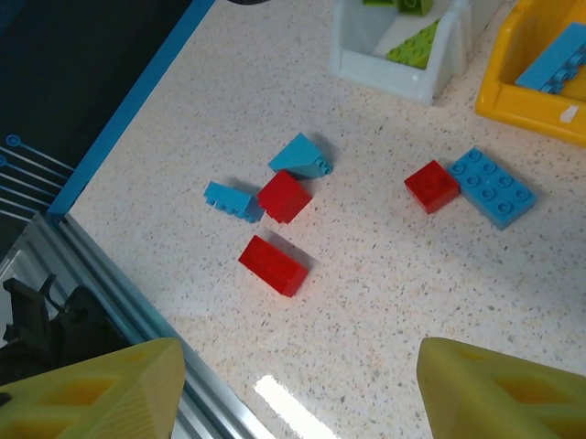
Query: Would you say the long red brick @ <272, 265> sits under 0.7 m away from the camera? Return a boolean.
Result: True
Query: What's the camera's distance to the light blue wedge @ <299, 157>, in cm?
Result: 35.5 cm
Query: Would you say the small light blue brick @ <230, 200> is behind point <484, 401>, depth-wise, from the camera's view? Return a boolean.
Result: True
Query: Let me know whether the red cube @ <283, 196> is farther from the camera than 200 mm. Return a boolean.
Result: True
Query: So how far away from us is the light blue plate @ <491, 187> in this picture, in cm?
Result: 27.9 cm
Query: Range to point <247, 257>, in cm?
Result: 35.0 cm
